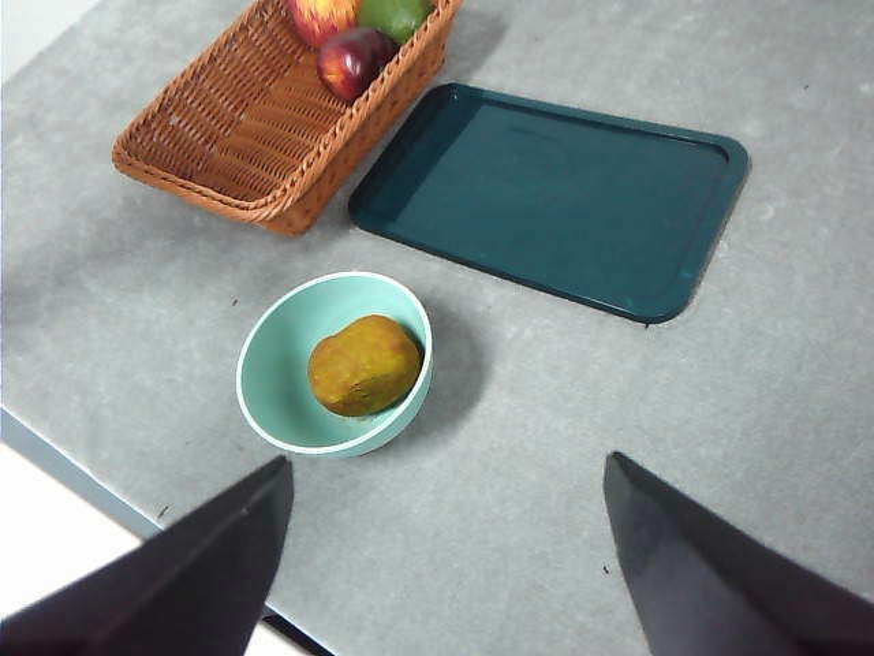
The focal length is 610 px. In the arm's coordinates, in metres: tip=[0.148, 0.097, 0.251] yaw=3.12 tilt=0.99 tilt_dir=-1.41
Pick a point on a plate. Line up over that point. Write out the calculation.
Plate: pixel (546, 192)
Where the gripper would land: (564, 638)
Offset right in the picture ≈ 0.017 m, after correcting for the viewing angle (in raw pixels, the point is left of the landing spot)
Offset up in the picture ≈ 0.292 m
Picture right, in the arm's axes = (cos(yaw), sin(yaw)) = (cos(3.12), sin(3.12)) = (-1.000, 0.022)
Picture up, in the arm's axes = (-sin(yaw), cos(yaw)) = (-0.022, -1.000)
Move = offset right × picture right + offset up × picture up = 0.017 × (-1.000, 0.022) + 0.292 × (-0.022, -1.000) = (-0.023, -0.292) m
New position = tip + move = (0.148, 0.097) + (-0.023, -0.292) = (0.125, -0.195) m
Length of the move = √((-0.023)² + (-0.292)²) = 0.293 m
Already lined up (within 0.02 m)? 0.293 ≥ 0.02, so no
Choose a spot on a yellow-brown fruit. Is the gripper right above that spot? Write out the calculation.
Yellow-brown fruit: pixel (365, 364)
Where the gripper would land: (564, 638)
Offset right in the picture ≈ -0.098 m
Offset up in the picture ≈ 0.140 m
Picture right, in the arm's axes = (cos(yaw), sin(yaw)) = (cos(3.12), sin(3.12)) = (-1.000, 0.022)
Picture up, in the arm's axes = (-sin(yaw), cos(yaw)) = (-0.022, -1.000)
Move = offset right × picture right + offset up × picture up = -0.098 × (-1.000, 0.022) + 0.140 × (-0.022, -1.000) = (0.095, -0.142) m
New position = tip + move = (0.148, 0.097) + (0.095, -0.142) = (0.243, -0.045) m
Length of the move = √(0.095² + (-0.142)²) = 0.171 m
Lined up (within 0.02 m)? 0.171 ≥ 0.02, so no
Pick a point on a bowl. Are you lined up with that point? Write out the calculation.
Bowl: pixel (262, 397)
Where the gripper would land: (564, 638)
Offset right in the picture ≈ -0.165 m
Offset up in the picture ≈ 0.128 m
Picture right, in the arm's axes = (cos(yaw), sin(yaw)) = (cos(3.12), sin(3.12)) = (-1.000, 0.022)
Picture up, in the arm's axes = (-sin(yaw), cos(yaw)) = (-0.022, -1.000)
Move = offset right × picture right + offset up × picture up = -0.165 × (-1.000, 0.022) + 0.128 × (-0.022, -1.000) = (0.162, -0.132) m
New position = tip + move = (0.148, 0.097) + (0.162, -0.132) = (0.310, -0.035) m
Length of the move = √(0.162² + (-0.132)²) = 0.209 m
Lined up (within 0.02 m)? 0.209 ≥ 0.02, so no
